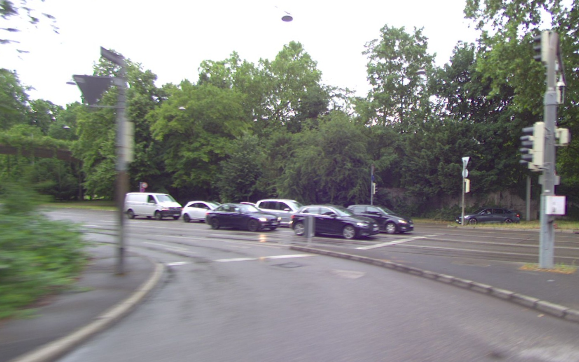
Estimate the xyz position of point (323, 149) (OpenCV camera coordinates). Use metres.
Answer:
(2.88, -2.56, 34.85)

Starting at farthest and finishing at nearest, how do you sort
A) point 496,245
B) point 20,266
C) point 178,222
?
point 178,222 → point 496,245 → point 20,266

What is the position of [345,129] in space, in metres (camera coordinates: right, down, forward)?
(4.72, -4.15, 34.27)

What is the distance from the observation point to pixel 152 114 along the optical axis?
157 feet

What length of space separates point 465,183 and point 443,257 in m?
23.8

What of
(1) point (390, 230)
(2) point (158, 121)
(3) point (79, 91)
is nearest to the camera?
(3) point (79, 91)

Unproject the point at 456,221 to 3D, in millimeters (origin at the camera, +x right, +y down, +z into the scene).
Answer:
(11323, 2655, 26868)

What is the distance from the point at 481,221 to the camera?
27.2 metres

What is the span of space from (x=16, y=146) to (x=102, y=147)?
14.3m

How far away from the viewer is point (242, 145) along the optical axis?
45719mm

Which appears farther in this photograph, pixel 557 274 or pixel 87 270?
pixel 87 270

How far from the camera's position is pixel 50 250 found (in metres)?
8.67

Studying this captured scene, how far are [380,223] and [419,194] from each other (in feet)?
58.0

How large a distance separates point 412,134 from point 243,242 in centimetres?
2662

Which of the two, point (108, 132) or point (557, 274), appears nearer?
point (557, 274)

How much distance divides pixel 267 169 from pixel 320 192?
6811mm

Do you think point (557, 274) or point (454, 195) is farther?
point (454, 195)

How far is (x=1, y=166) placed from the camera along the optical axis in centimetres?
7434

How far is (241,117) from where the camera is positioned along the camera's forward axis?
5391 cm

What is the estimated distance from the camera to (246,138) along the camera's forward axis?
144ft

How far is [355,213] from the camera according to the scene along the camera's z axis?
740 inches

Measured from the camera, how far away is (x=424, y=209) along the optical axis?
38.2 m

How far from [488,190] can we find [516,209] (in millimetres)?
4847
